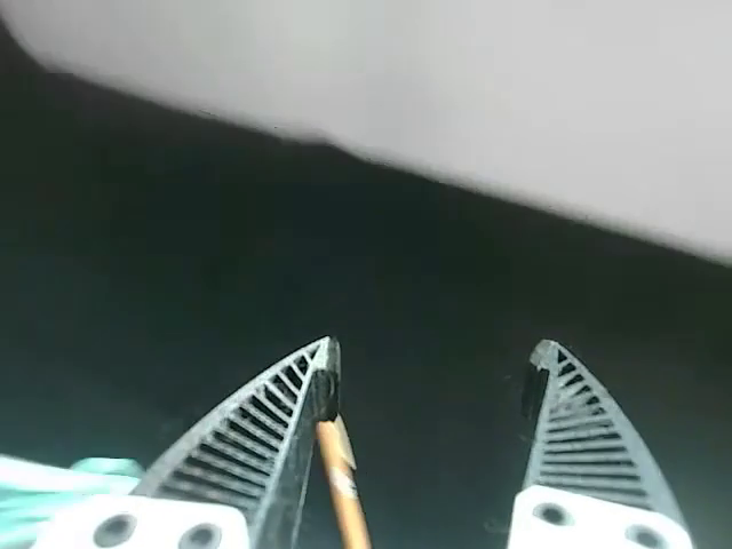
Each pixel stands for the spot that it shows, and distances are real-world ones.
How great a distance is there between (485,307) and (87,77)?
645 mm

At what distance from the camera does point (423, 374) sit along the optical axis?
417 millimetres

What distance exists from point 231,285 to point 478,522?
0.298m

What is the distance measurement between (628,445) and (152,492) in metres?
0.082

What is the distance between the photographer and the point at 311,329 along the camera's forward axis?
45.2 centimetres

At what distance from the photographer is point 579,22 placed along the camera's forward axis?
1.223ft

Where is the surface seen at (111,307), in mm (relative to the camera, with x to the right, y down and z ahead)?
(-252, 30, 485)

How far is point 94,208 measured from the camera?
1.907 ft

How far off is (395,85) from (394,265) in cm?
17.3

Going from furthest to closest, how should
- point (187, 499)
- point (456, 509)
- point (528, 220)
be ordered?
1. point (528, 220)
2. point (456, 509)
3. point (187, 499)

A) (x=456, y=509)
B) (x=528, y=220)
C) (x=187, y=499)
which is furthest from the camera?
(x=528, y=220)

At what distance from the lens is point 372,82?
504mm

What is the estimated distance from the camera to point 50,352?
45.5 cm

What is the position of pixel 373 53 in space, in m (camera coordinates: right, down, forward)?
(-0.007, -0.205, 0.477)

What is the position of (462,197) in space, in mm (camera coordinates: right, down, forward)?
(87, -83, 552)

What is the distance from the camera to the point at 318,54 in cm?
50.9

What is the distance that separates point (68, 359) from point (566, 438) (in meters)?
0.469

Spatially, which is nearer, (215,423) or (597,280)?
(215,423)

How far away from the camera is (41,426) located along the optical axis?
1.349ft

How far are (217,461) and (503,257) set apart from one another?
430 mm

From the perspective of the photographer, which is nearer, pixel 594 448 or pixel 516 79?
pixel 594 448

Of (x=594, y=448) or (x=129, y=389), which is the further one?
(x=129, y=389)

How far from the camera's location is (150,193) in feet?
1.942
